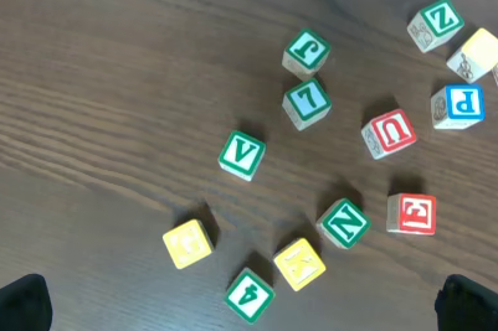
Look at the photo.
how far to the block at [437, 21] from the fingertips
It measures 34.4 centimeters.
Q: lateral offset of the yellow cube at [299, 263] from the end effector's fingertips.
4.7 centimeters right, approximately.
Give me the depth of the yellow cube at [299, 263].
Looks like 31.5 centimeters.
